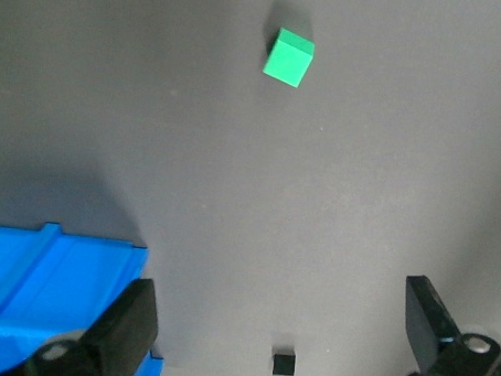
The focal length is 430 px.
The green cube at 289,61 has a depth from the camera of 38 centimetres.
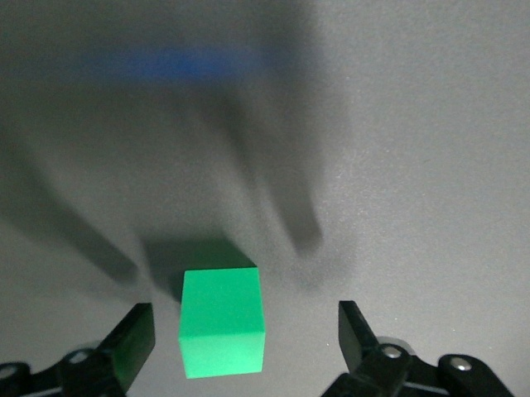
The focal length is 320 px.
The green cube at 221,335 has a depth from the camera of 13 centimetres.
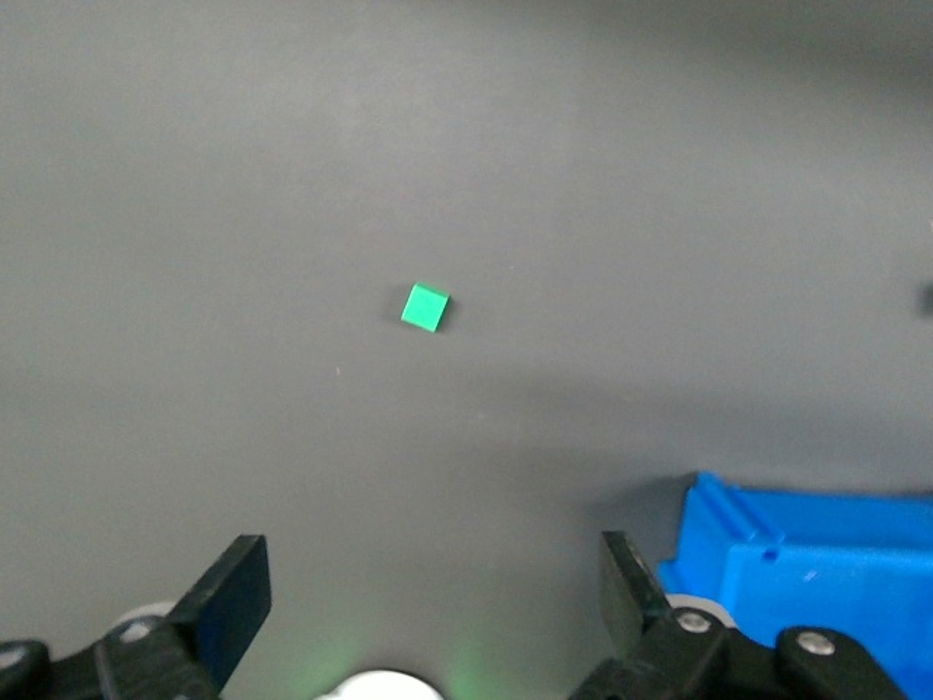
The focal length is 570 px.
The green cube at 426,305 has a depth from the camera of 55 centimetres.
